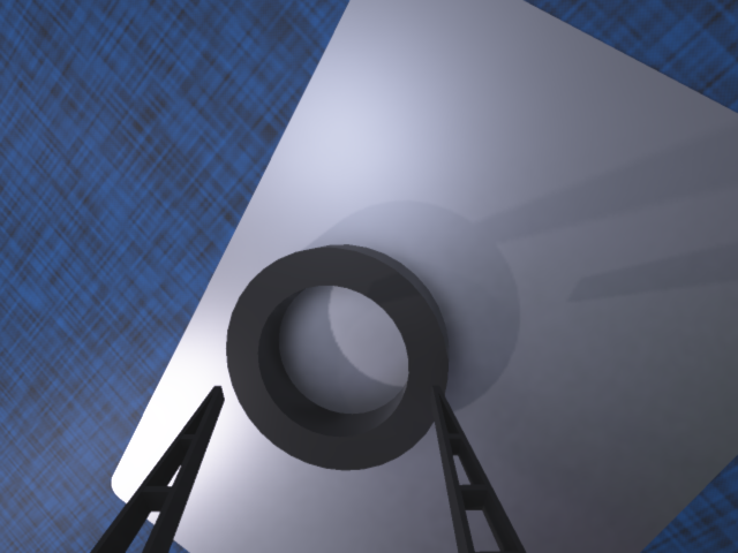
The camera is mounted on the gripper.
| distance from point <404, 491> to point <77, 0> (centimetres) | 32.7 |
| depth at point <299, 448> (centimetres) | 20.1 |
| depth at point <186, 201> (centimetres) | 22.3 |
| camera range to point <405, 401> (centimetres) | 18.6 |
